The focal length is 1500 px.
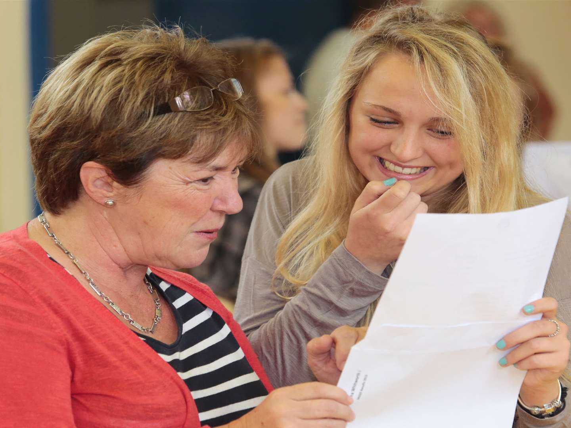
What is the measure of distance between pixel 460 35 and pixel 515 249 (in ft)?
3.20

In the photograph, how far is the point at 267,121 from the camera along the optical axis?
577 cm

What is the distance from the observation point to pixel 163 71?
7.83 ft

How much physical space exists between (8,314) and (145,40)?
639mm

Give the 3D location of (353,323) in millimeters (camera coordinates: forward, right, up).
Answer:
(2909, 131, -213)

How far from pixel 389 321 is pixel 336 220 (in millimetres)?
1227

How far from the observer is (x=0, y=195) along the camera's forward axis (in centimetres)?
598

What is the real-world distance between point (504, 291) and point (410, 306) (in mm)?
161

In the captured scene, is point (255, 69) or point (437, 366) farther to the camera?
point (255, 69)

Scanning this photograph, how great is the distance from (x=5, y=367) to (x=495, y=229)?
0.69 metres

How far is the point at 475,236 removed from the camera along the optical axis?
207cm

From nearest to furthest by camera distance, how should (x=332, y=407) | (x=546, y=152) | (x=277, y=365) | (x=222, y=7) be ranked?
(x=332, y=407) → (x=277, y=365) → (x=546, y=152) → (x=222, y=7)

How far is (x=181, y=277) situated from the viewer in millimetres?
2985

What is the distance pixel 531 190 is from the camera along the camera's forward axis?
10.6 ft

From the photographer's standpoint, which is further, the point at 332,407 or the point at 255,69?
the point at 255,69

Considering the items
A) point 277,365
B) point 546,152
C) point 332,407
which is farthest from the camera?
point 546,152

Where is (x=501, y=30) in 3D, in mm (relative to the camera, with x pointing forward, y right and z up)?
(8127, 1166, 994)

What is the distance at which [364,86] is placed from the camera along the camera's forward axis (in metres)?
3.12

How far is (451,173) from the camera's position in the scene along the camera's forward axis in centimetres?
305

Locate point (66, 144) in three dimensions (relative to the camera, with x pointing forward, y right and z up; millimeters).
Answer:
(2339, -341, 109)

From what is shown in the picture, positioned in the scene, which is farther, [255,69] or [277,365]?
[255,69]

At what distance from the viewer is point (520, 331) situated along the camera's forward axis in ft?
7.51

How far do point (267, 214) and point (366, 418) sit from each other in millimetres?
1253
